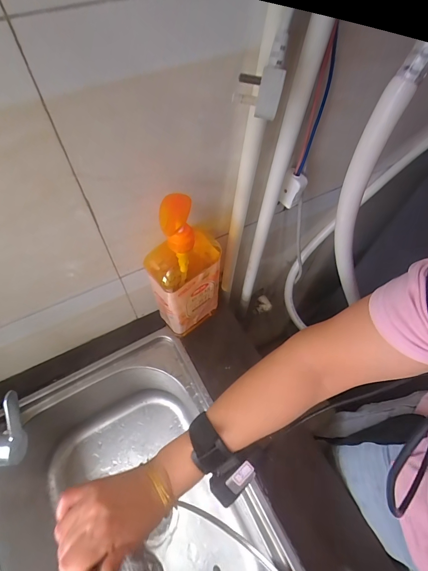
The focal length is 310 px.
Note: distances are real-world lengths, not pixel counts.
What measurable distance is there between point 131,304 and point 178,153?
0.910ft

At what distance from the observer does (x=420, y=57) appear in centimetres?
18.9

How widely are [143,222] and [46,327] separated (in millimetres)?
223

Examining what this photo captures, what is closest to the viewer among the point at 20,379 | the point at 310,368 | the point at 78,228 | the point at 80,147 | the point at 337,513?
the point at 80,147

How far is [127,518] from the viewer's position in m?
0.282

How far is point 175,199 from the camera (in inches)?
13.31

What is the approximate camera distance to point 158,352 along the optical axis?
564 millimetres

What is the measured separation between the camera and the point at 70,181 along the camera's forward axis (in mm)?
287

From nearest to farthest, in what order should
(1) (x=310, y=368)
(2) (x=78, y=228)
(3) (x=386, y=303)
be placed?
(3) (x=386, y=303) < (1) (x=310, y=368) < (2) (x=78, y=228)

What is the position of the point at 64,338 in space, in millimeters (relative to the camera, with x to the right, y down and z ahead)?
(-243, 86, 509)

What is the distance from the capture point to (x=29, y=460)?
55.0 cm

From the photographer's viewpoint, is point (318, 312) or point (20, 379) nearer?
point (20, 379)

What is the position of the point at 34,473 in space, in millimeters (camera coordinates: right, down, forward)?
(-323, 339, 564)

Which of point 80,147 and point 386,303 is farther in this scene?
point 80,147

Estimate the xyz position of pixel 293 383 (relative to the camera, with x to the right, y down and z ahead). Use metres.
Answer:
(0.077, 0.095, 0.303)

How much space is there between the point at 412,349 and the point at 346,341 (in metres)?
0.059

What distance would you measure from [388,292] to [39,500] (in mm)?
677

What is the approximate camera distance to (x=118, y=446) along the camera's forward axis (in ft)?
2.131

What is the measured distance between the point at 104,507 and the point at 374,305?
29.4 cm

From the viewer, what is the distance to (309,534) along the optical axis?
1.412 ft

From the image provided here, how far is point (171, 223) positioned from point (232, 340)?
0.944 ft

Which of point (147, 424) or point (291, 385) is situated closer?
point (291, 385)

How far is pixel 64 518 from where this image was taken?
29.6 cm
